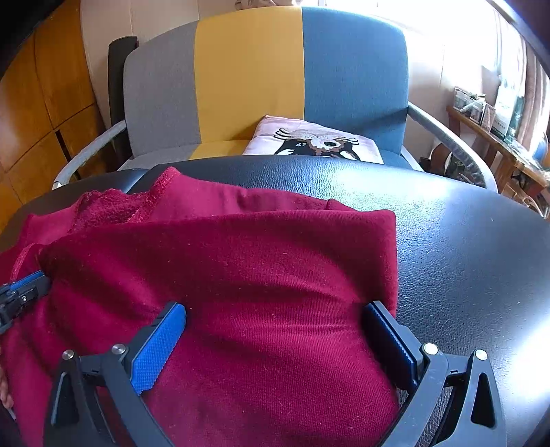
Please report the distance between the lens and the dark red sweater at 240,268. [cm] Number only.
11.0

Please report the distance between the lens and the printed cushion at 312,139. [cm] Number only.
53.2

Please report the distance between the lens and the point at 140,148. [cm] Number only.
72.3

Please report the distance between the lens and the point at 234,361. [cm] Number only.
9.0

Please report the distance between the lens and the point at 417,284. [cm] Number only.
12.0

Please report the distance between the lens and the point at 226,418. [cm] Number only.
6.6

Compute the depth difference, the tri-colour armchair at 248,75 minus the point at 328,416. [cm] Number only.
47.2

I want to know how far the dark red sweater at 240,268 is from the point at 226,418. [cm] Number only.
7.7

